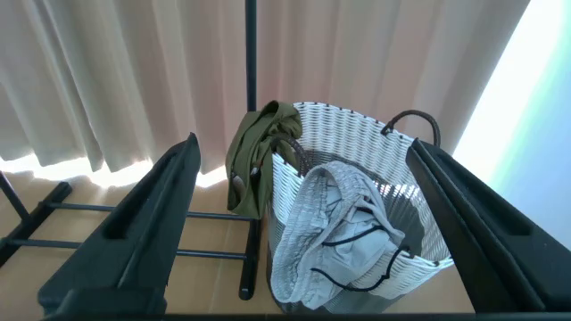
Operator: I'd like the distance from the camera to the spot at x=397, y=193. In centimeters, please. Return JSON.
Robot: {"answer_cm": 67.1}
Operator: What's the distance from my viewpoint to the spot at x=454, y=73, in centimeters? Return JSON.
Robot: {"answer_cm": 92.9}
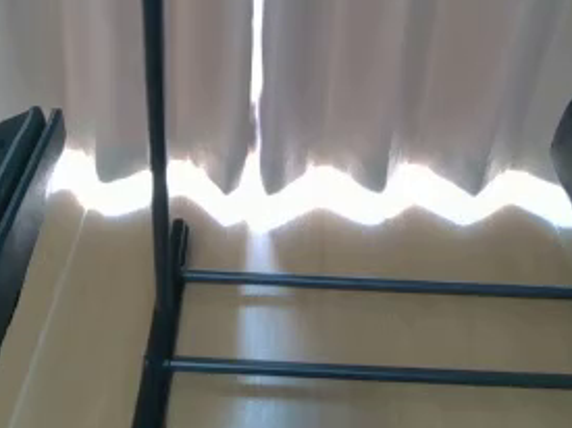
Operator: I'd like the distance from the camera to the spot at x=469, y=397. In centimeters, please. Return JSON.
Robot: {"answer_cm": 92.7}
Operator: What's the distance from my viewpoint to the spot at x=390, y=219, in centimeters? Return JSON.
Robot: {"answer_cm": 117.0}
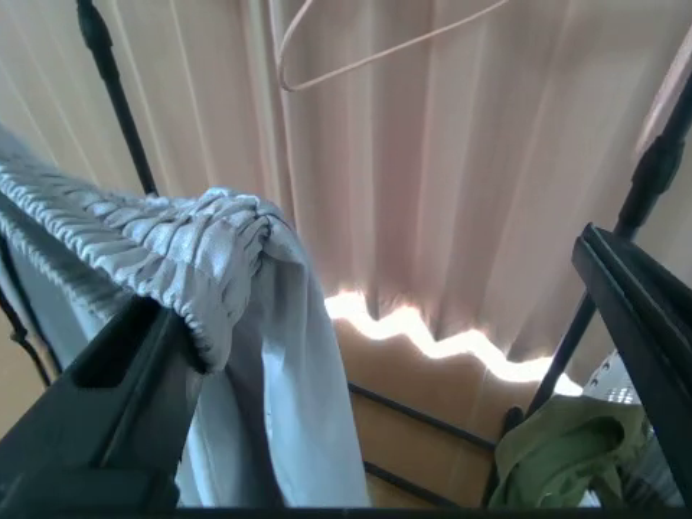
Operator: I'd like the distance from the camera to the spot at x=459, y=297. In centimeters, please. Return JSON.
Robot: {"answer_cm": 111.3}
Operator: What's the distance from my viewpoint to the spot at x=480, y=116, in centimeters? Return JSON.
Robot: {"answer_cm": 78.2}
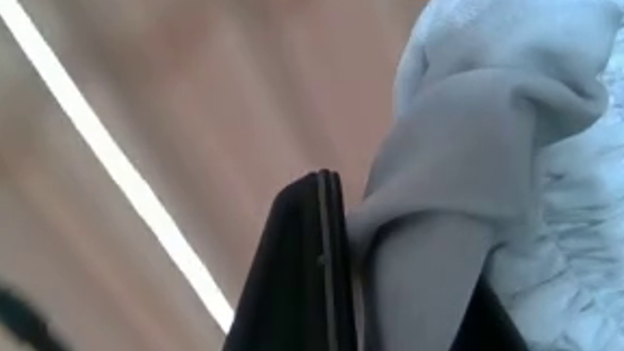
Operator: I'd like the distance from the camera to the spot at x=189, y=185. In centimeters, please. Return JSON.
Robot: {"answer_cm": 92.2}
Operator: What's the distance from my viewpoint to the spot at x=369, y=137, in centimeters? Return JSON.
Robot: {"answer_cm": 98.8}
